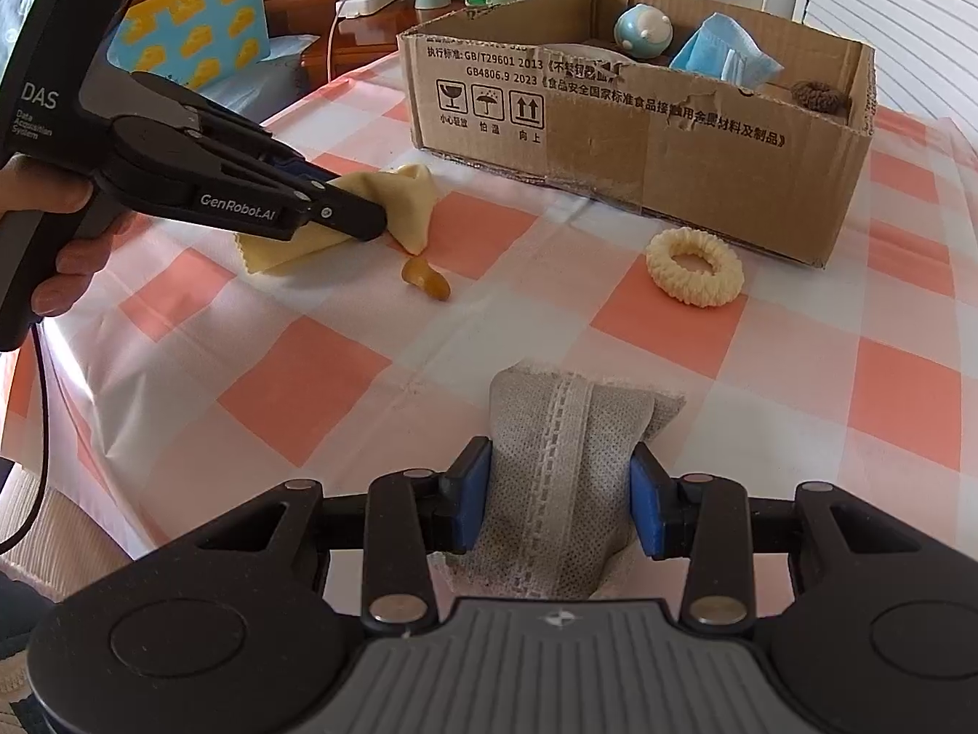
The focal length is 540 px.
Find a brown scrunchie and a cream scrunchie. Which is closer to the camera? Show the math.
Brown scrunchie: at (814, 94), depth: about 35.5 cm
Cream scrunchie: at (701, 289), depth: about 22.2 cm
Comparison: 22.2 < 35.5
Closer to the camera: cream scrunchie
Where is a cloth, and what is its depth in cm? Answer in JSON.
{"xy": [891, 374], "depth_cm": 20.3}
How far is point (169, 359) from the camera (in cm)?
19.4
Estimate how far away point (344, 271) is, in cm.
23.6
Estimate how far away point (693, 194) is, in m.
0.247
